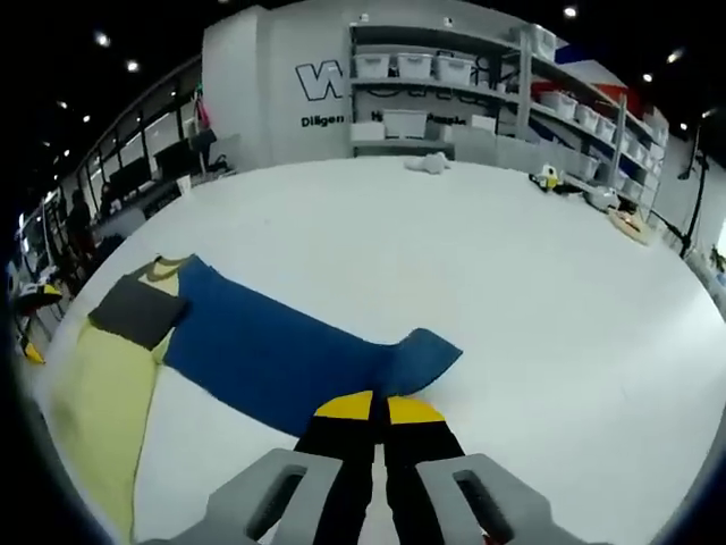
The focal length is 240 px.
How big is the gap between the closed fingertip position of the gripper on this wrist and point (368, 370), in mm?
59

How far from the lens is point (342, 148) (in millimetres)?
2239

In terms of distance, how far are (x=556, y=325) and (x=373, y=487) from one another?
0.820 feet

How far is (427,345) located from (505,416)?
9.8 centimetres

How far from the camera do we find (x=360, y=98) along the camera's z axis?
6.201 feet

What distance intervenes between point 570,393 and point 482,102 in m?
2.84

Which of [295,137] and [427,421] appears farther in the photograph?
[295,137]

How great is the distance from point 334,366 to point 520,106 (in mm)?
2365

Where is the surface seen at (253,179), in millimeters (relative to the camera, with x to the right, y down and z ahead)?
(-453, -385, 744)

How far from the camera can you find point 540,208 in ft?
1.65

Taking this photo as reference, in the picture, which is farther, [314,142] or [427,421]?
[314,142]

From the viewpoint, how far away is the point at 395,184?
57.9 cm

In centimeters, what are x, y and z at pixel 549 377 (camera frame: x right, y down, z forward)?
(16.5, 8.9, 17.2)

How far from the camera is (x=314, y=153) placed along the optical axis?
225.7 centimetres

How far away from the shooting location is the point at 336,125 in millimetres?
2083

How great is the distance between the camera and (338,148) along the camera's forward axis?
2.24 m

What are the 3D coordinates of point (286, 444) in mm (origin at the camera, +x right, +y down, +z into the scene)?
(-68, 121, 142)

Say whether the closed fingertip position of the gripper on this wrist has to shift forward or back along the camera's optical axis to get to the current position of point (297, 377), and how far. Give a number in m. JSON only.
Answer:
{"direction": "forward", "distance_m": 0.054}

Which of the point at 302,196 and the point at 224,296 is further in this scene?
the point at 302,196

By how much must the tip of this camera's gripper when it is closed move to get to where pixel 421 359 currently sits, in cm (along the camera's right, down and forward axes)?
(1.7, -0.8, 1.6)

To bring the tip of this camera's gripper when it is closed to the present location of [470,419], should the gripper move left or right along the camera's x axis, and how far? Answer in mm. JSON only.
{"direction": "right", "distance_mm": 62}

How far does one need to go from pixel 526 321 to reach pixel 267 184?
762 millimetres

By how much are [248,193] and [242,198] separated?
3.9cm

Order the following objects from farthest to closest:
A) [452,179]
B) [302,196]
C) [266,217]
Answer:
1. [452,179]
2. [302,196]
3. [266,217]

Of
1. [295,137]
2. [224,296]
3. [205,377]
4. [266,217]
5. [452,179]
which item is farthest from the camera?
[295,137]

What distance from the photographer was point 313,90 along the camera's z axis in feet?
5.95

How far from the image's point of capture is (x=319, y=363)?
19.2 cm
